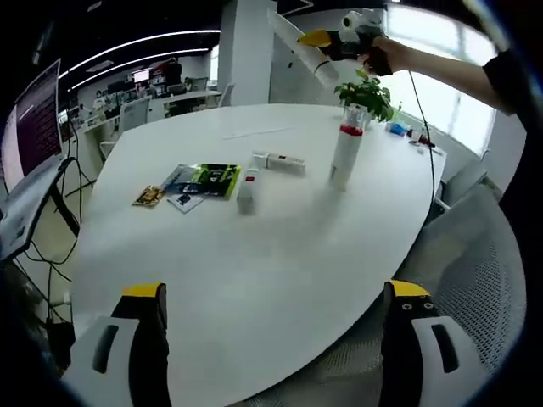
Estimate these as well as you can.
Query: Is the white oval table located at [280, 280] nearer to the camera than the spot at pixel [265, 186], or the other way round?
Result: The white oval table located at [280, 280]
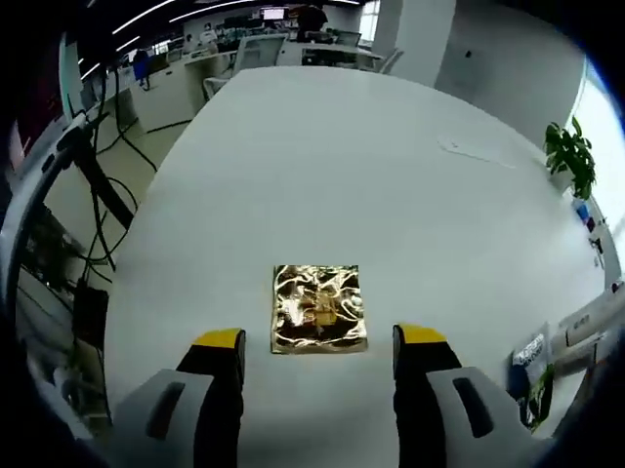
Query: Is the gold foil sachet located at [317, 307] nearer to the camera than the white table located at [322, 155], or the other way round?
Result: The gold foil sachet
